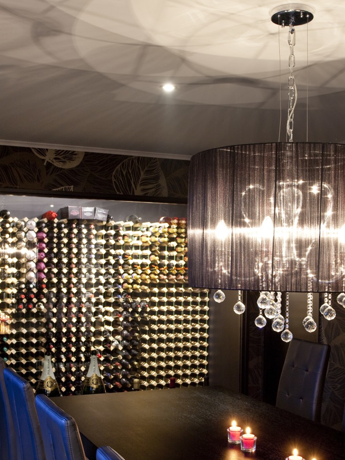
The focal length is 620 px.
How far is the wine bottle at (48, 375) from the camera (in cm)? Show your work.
Edges: (50, 355), (41, 393)
True size ≈ 32.1 cm
Size in the image = √((50 − 41)² + (393 − 355)²) = 39 px
Distance from the camera = focal length × true size / size in the image = 620 × 32.1 / 39 = 510.3 cm
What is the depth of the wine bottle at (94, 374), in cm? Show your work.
Edges: (93, 354), (93, 393)
True size ≈ 33.6 cm
Size in the image = 393 − 354 = 39 px
Distance from the camera = focal length × true size / size in the image = 620 × 33.6 / 39 = 534.2 cm
